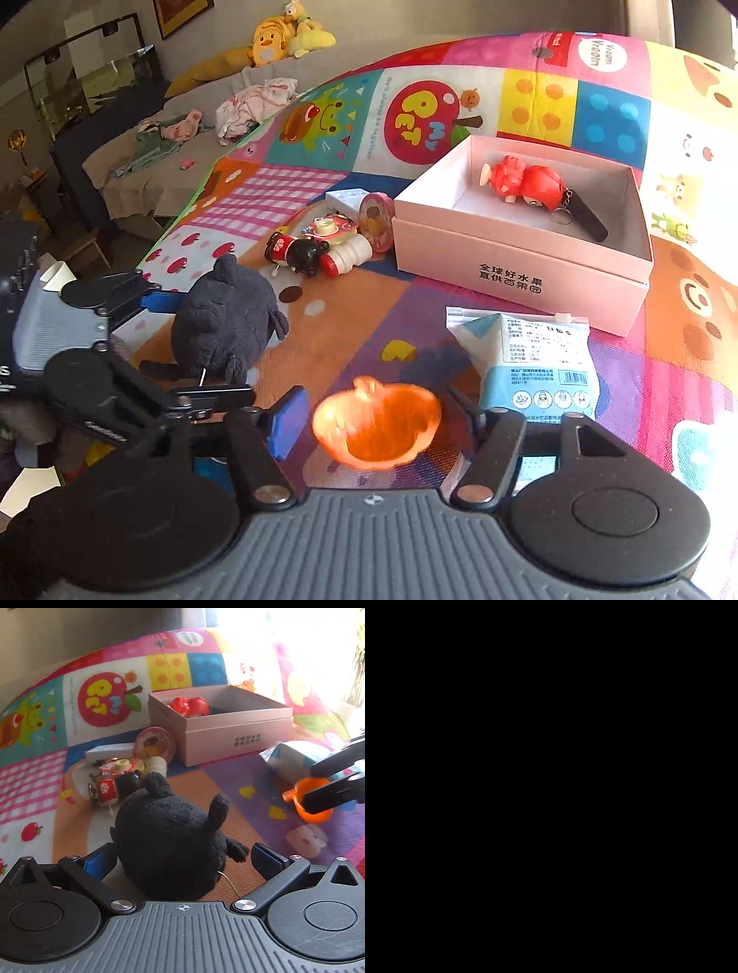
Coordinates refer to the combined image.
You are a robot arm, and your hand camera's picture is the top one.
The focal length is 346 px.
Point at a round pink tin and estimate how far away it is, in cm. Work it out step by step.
Pixel: (376, 222)
Opposite edges: (374, 259), (376, 192)
Size in pixels = sqrt((376 - 374)^2 + (259 - 192)^2) = 67 px
True size ≈ 6.3 cm
Depth = focal length * true size / size in pixels = 346 * 6.3 / 67 = 32.5 cm
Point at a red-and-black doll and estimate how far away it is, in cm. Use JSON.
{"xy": [295, 250], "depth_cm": 31.0}
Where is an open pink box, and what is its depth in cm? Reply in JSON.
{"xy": [507, 272], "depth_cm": 23.5}
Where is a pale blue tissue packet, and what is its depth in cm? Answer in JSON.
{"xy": [531, 365], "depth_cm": 15.9}
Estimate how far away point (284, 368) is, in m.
0.243
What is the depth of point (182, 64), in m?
1.645
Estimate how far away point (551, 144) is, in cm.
35.0
